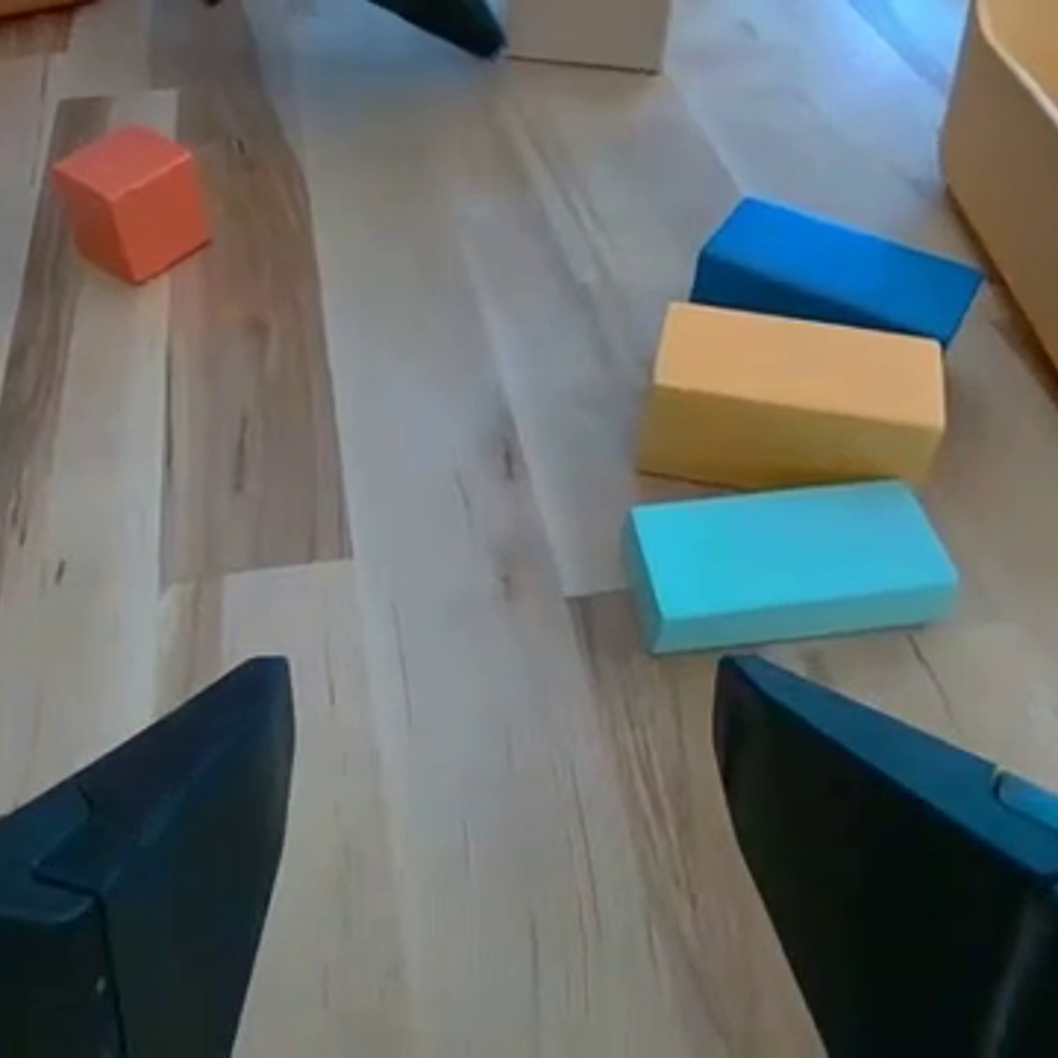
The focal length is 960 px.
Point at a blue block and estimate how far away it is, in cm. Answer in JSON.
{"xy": [839, 271], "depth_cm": 22.6}
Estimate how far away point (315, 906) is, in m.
0.168
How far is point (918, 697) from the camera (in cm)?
18.9
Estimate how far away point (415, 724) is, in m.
0.190
